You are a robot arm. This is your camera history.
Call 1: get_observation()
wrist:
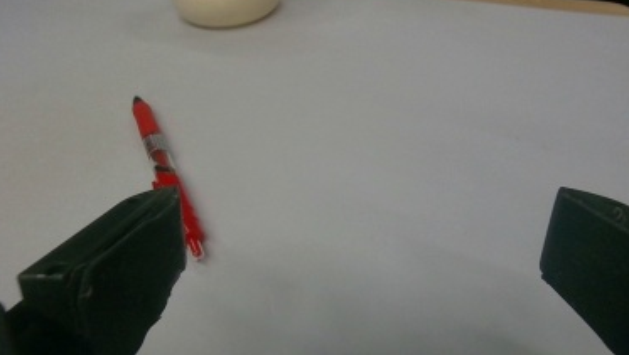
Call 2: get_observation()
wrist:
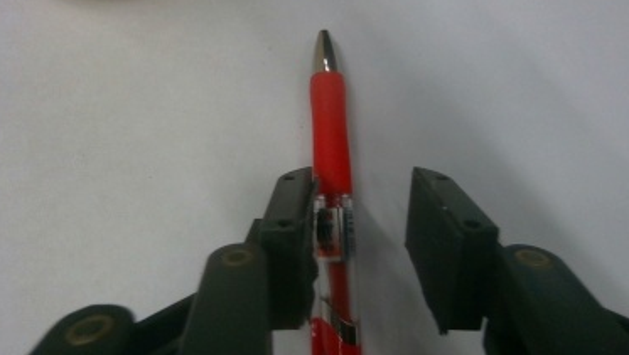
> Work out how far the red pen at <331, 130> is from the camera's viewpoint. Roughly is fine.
11 cm.
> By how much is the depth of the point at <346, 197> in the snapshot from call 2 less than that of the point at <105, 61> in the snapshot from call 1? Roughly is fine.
20 cm.
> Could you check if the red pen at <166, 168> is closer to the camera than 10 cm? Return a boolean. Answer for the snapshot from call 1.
False
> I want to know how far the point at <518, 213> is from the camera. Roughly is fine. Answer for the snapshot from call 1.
17 cm.
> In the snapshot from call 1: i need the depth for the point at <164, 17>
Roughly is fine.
36 cm.
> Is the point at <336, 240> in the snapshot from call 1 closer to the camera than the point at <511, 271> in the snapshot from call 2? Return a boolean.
False
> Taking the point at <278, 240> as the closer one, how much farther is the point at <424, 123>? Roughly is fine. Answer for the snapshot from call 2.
5 cm.
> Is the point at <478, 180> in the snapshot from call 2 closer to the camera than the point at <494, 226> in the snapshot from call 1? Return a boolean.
True
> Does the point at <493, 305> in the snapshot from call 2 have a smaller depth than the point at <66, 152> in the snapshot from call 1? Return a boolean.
True
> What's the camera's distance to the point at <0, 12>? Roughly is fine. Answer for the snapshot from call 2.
13 cm.
